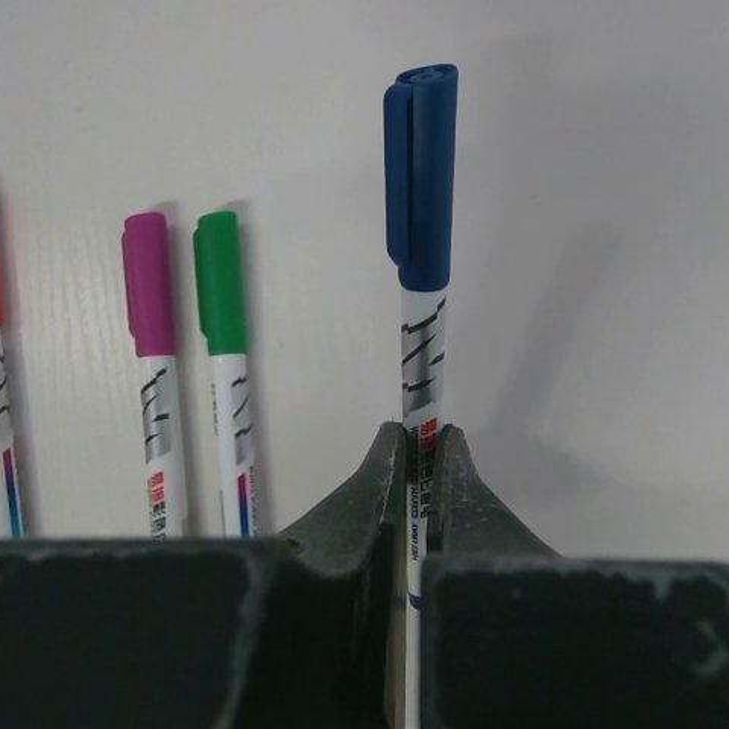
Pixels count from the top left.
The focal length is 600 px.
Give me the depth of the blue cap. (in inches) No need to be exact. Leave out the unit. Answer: 4
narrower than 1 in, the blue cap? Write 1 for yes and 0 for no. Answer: 1
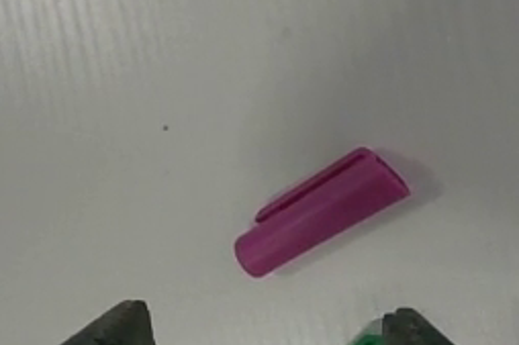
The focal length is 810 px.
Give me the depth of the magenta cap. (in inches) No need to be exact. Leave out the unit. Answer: 7
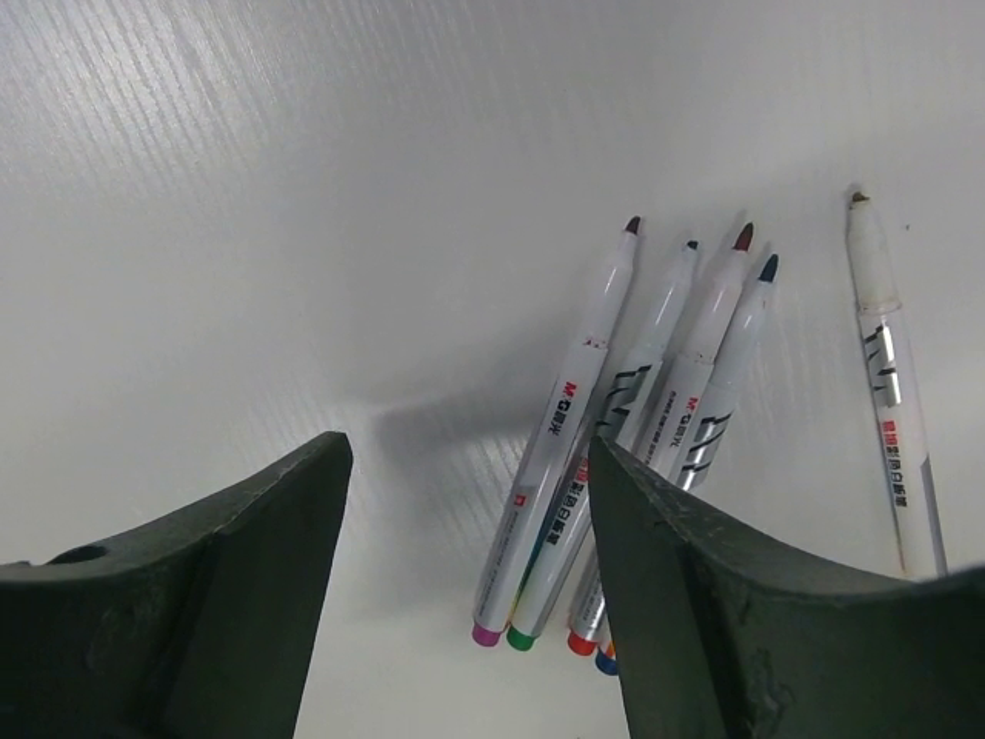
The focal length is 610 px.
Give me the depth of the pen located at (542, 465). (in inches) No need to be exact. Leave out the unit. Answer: 7
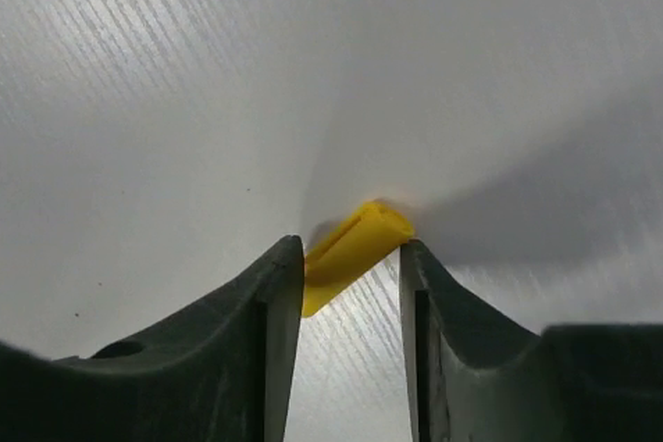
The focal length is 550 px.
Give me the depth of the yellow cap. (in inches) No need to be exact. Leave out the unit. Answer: 6
